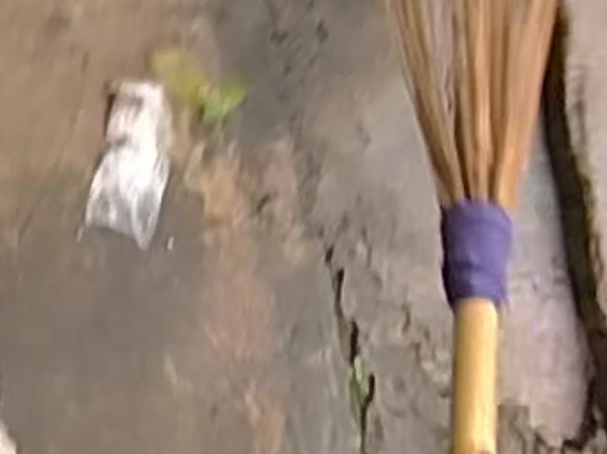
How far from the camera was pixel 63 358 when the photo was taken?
1119mm

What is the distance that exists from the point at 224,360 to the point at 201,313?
0.178ft

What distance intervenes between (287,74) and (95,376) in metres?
0.369

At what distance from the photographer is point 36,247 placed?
1.118 m

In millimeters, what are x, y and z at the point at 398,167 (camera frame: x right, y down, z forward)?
(98, -63, 1197)

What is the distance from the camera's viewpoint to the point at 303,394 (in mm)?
1180

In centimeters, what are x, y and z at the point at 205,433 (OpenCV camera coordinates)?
(-10.2, 21.4, 116.2)

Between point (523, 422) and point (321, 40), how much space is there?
45.6cm

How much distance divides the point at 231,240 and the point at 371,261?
150 mm

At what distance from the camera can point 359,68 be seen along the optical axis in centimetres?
121.6

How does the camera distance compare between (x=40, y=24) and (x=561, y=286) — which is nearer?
(x=40, y=24)

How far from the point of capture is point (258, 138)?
1.167 m

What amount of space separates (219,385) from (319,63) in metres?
0.350

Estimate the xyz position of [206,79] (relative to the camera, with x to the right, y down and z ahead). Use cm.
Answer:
(-9.9, -15.2, 115.2)

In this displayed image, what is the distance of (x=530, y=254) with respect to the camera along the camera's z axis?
1.239 metres

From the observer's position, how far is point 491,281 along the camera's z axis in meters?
0.767

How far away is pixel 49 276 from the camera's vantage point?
1119 mm

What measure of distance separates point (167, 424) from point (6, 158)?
0.319 metres

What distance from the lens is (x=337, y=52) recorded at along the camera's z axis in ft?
3.971
